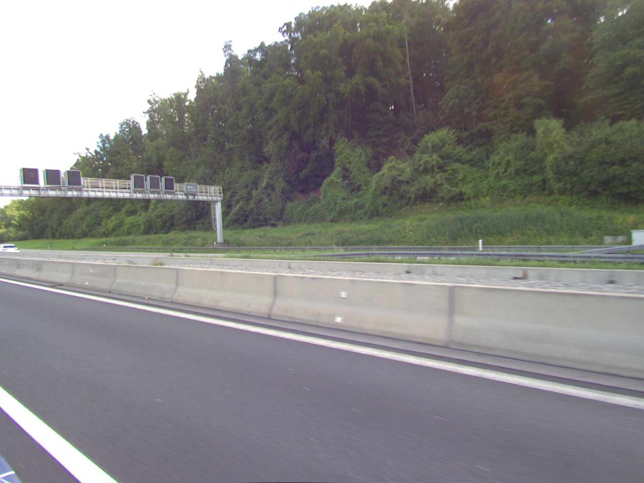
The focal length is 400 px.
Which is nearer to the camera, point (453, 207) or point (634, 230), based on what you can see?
point (634, 230)

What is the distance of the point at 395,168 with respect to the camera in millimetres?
49012

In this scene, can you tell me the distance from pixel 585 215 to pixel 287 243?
96.4 feet

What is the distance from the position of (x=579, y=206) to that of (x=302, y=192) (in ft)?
132

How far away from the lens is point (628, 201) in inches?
1497

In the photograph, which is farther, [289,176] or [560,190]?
[289,176]

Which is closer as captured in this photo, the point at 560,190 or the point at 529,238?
the point at 529,238

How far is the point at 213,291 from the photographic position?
9.09 meters

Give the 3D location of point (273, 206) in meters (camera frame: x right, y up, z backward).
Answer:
(-7.42, 5.27, -61.36)

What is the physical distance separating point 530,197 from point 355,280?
129 feet

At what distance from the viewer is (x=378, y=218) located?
50179mm

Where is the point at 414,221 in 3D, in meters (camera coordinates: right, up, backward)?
(10.21, 2.15, -45.34)

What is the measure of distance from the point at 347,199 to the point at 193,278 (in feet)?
154

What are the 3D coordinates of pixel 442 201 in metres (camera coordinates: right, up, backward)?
(13.38, 4.35, -45.78)

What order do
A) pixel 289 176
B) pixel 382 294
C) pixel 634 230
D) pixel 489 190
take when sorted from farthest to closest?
pixel 289 176 > pixel 489 190 > pixel 634 230 > pixel 382 294

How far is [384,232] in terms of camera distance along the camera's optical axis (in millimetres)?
42657

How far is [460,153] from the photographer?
47.9 m

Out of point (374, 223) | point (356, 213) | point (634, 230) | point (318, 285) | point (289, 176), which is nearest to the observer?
point (318, 285)

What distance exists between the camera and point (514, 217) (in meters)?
36.2

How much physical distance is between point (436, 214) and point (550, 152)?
39.0ft

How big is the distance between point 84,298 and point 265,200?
51.9m

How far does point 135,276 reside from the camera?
1142 cm

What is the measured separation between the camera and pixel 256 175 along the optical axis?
6761 cm
